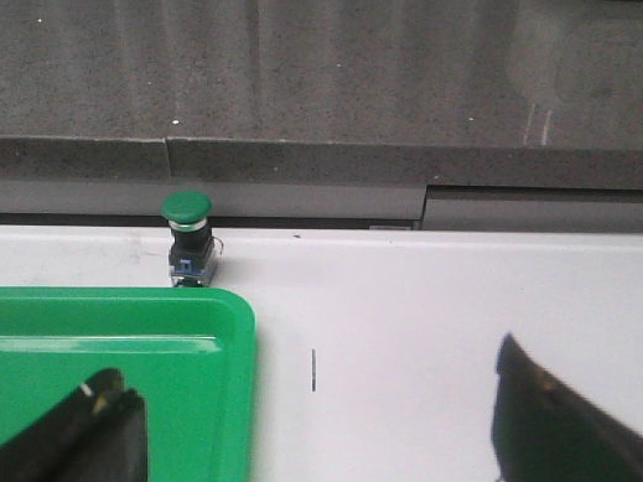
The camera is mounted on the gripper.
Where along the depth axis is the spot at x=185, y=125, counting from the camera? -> 51.8 cm
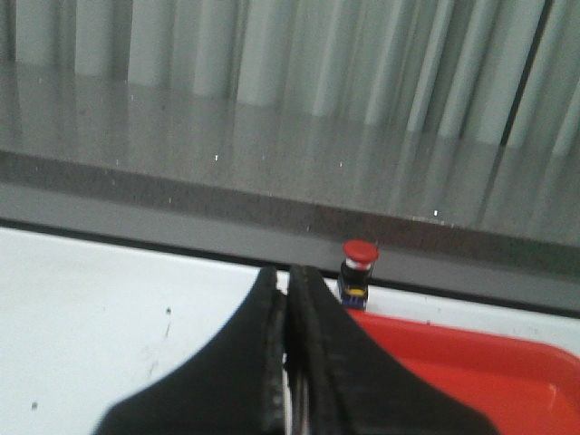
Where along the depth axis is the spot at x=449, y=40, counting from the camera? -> 104.9 cm
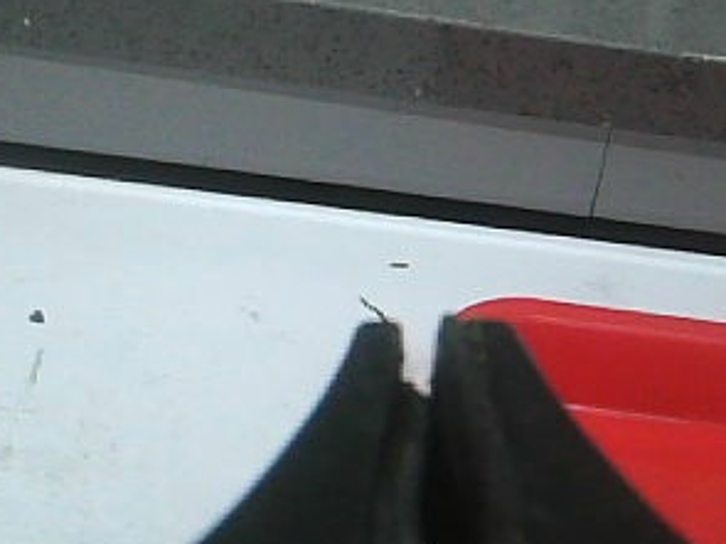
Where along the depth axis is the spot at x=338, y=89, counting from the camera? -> 52.7 cm
